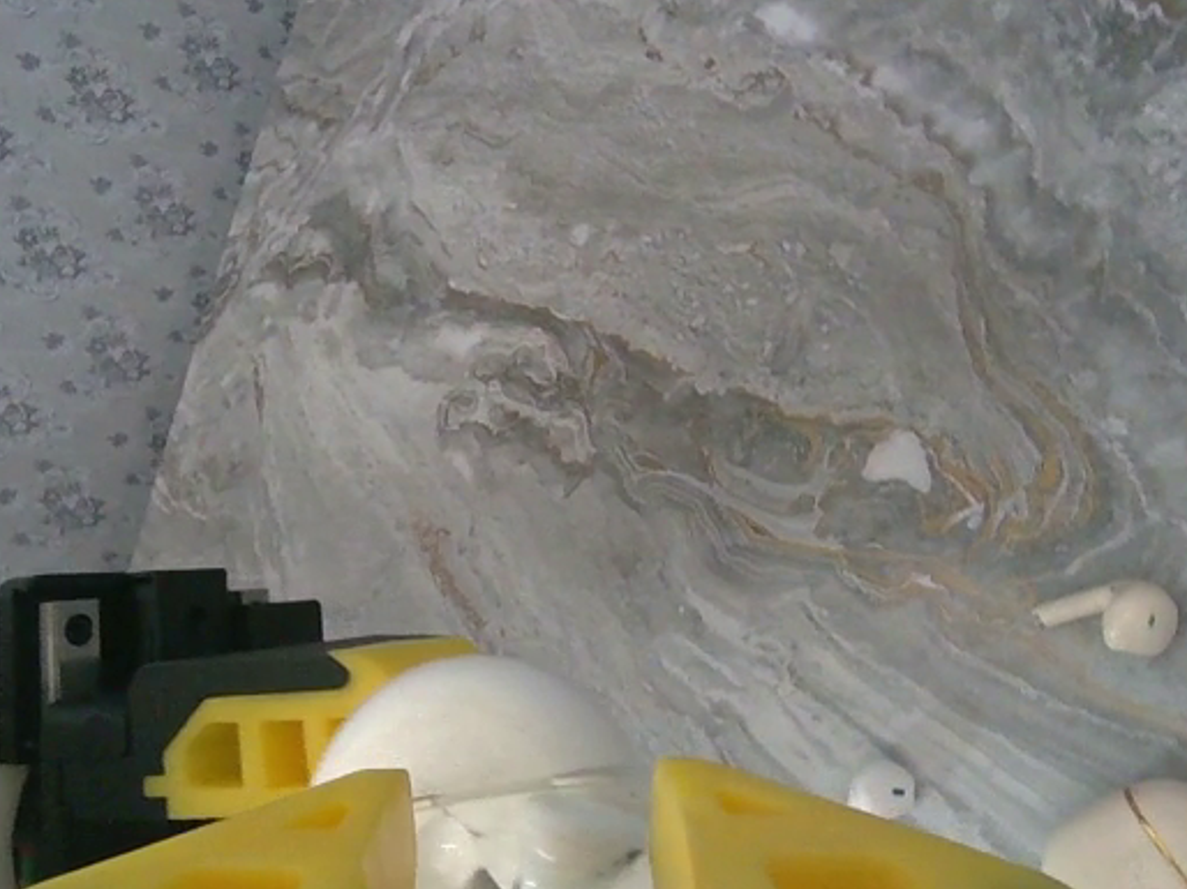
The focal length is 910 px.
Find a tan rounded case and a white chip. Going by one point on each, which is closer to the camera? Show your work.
Tan rounded case: at (1169, 857), depth ≈ 19.1 cm
White chip: at (899, 458), depth ≈ 27.4 cm
Depths: 19.1 < 27.4
Closer to the camera: tan rounded case
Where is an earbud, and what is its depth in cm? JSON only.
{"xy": [532, 869], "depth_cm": 11.8}
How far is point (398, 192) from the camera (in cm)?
50.4
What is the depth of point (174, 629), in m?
0.183
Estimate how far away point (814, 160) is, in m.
0.318
